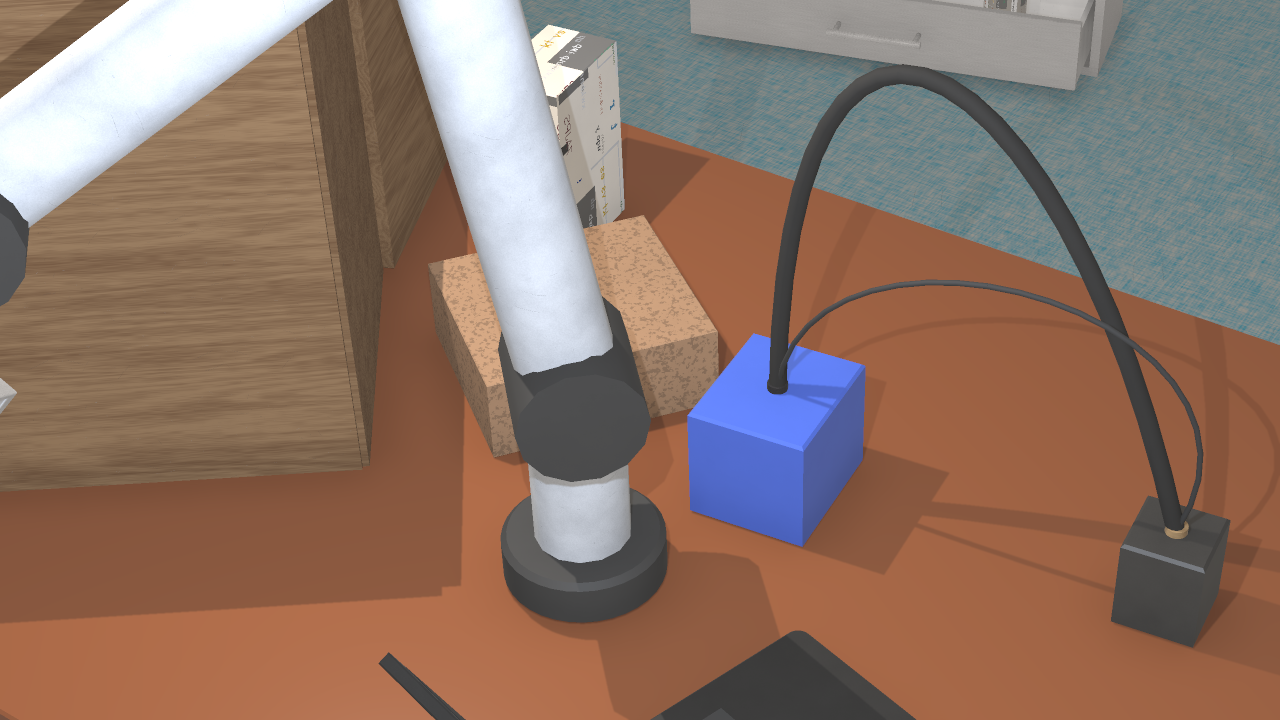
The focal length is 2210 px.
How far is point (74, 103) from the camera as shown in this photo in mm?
1141

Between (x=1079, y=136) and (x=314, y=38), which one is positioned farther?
(x=1079, y=136)

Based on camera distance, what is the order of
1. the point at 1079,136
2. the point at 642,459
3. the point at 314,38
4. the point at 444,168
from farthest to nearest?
the point at 1079,136, the point at 444,168, the point at 642,459, the point at 314,38

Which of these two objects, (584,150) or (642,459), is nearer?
(642,459)

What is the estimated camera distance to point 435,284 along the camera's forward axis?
161.9cm

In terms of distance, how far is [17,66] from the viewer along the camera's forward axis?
1.338 m

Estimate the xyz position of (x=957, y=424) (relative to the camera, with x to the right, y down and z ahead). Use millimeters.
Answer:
(225, 46, 1562)

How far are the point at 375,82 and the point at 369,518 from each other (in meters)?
0.344

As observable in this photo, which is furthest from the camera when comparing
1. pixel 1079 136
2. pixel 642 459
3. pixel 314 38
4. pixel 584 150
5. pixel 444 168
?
pixel 1079 136

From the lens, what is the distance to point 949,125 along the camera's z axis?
3.204m

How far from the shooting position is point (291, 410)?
151.1 centimetres

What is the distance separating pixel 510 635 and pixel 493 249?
0.281 m

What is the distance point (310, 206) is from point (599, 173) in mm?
371

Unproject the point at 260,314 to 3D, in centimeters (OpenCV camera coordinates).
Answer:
(-25.1, -3.0, 146.1)

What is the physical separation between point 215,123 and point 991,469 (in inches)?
22.57

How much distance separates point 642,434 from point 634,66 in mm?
2092

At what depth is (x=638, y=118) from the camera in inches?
128.00

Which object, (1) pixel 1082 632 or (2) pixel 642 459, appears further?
(2) pixel 642 459

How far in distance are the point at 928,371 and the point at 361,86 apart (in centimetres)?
46.8

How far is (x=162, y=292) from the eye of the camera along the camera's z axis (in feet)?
4.743

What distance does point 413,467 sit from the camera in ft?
5.074

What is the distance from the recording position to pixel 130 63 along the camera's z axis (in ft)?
3.725

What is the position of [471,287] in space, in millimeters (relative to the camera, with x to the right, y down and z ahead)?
(-122, -53, 1604)
